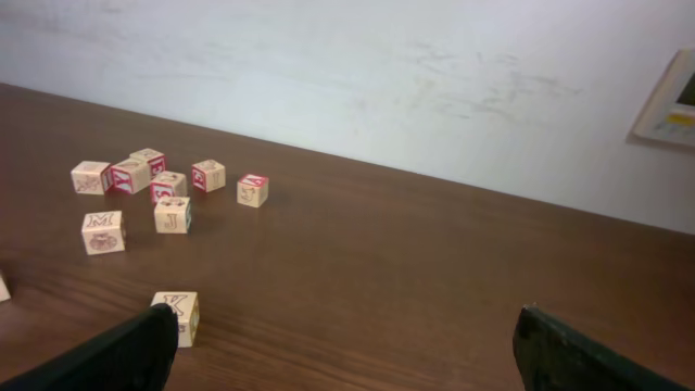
the cube at pixel (102, 226) left/right from fingers: 23 centimeters to the left
the bee block at pixel (92, 180) forward separation from fingertips along the gripper's axis: 31 centimeters
end effector lateral offset to the bee block at pixel (92, 180): 30 centimeters to the left
